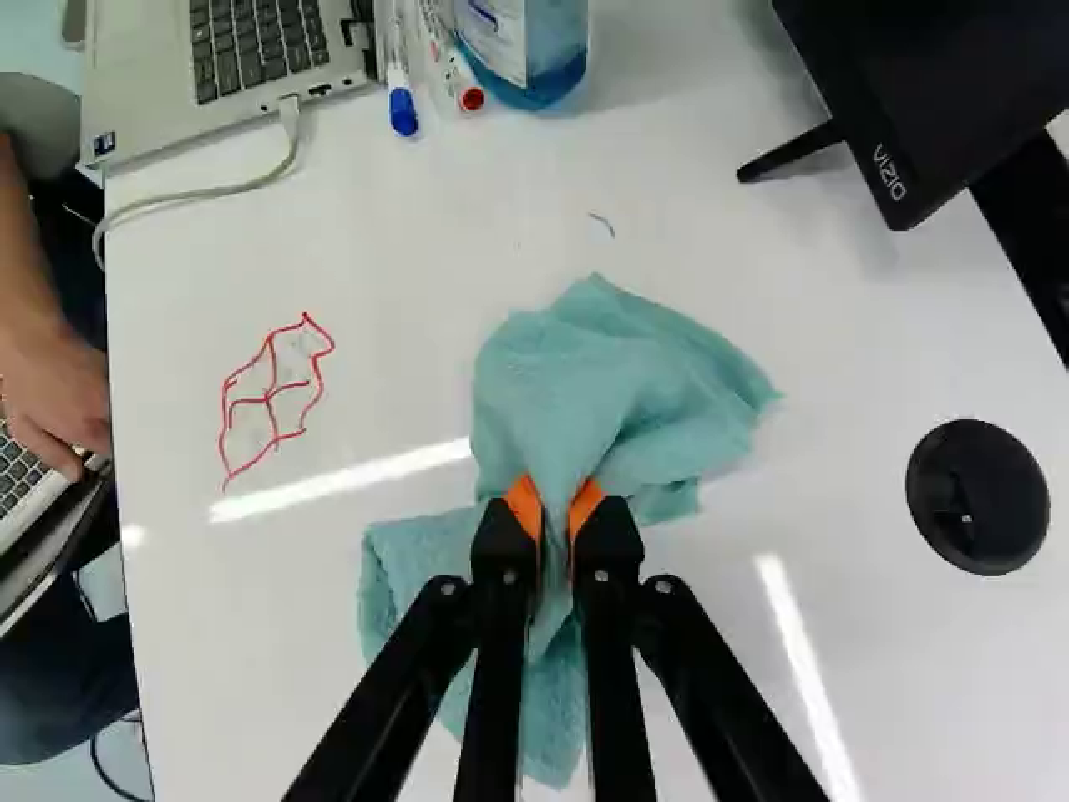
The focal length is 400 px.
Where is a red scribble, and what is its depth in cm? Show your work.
Pixel: (273, 401)
Edges: (217, 454), (330, 336)
Size in the image = √((330 − 217)² + (454 − 336)²) = 163 px
Actual size ≈ 10.1 cm
Distance from the camera = focal length × actual size ÷ size in the image = 400 × 10.1 ÷ 163 = 24.8 cm
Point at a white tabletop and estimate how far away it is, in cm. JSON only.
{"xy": [217, 669], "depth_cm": 22.1}
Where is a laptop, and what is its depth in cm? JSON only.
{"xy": [224, 60], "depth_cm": 28.7}
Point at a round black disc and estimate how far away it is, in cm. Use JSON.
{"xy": [977, 497], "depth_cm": 22.8}
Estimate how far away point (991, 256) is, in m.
0.26
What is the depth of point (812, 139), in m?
0.25
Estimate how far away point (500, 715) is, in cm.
8.9
